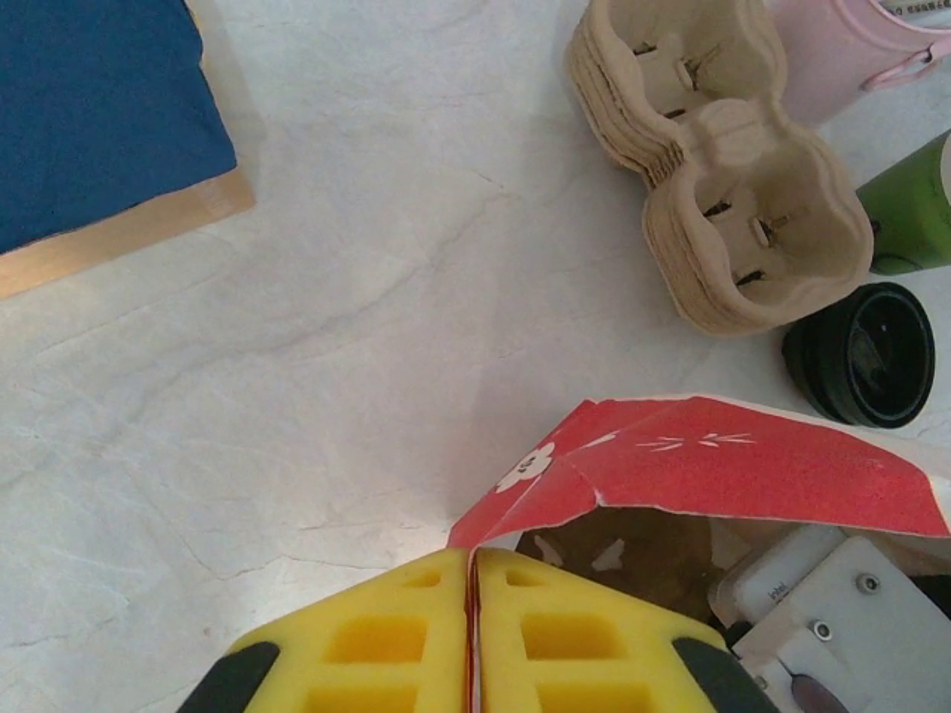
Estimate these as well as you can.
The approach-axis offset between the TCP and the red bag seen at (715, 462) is 1.5 centimetres.
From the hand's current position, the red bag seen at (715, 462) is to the right.
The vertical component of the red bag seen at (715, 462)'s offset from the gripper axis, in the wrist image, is 1.1 centimetres up.
